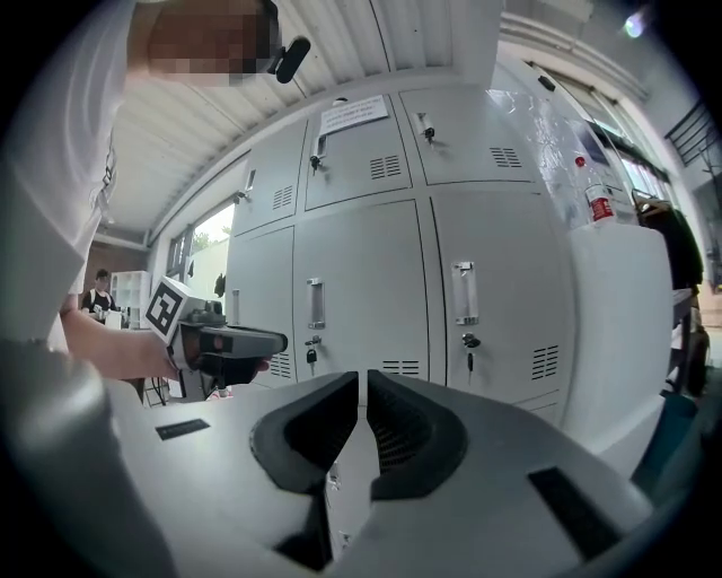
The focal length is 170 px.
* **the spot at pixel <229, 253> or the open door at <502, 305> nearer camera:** open door at <502, 305>
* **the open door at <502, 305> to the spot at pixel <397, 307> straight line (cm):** 19.4
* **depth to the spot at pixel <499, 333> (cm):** 25.1
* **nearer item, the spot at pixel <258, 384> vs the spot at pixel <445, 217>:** spot at pixel <445, 217>
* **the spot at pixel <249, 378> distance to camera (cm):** 20.2
